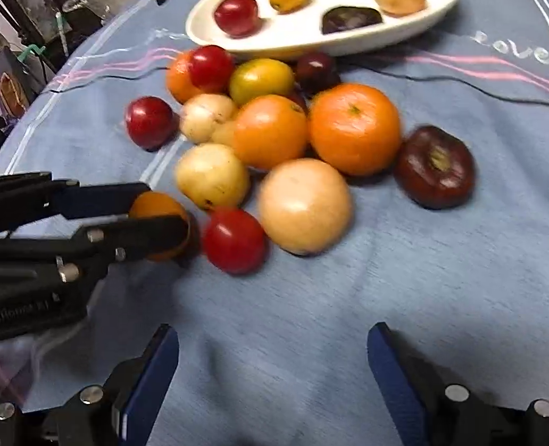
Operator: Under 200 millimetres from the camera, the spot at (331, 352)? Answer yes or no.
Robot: yes
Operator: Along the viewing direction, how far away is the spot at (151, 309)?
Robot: 165 millimetres
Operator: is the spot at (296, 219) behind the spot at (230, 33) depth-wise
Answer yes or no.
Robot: no
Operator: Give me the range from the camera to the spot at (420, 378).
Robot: 75 millimetres
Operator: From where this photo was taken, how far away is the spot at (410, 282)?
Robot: 129 millimetres
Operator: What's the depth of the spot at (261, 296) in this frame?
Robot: 149 millimetres
